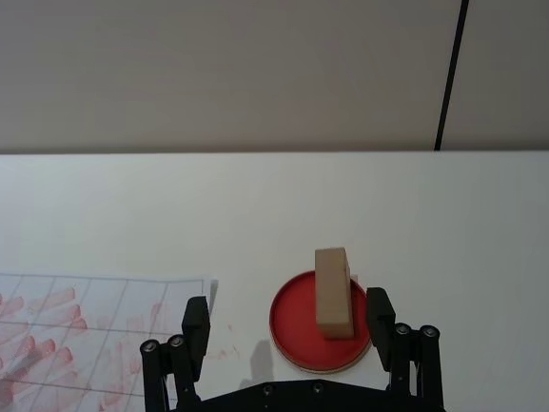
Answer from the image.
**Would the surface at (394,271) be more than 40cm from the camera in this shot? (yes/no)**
no

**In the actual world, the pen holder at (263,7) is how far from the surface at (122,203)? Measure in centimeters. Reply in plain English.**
I can't spot any pen holder.

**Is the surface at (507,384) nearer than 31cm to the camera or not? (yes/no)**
yes

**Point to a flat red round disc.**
(297,323)

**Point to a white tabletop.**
(507,254)

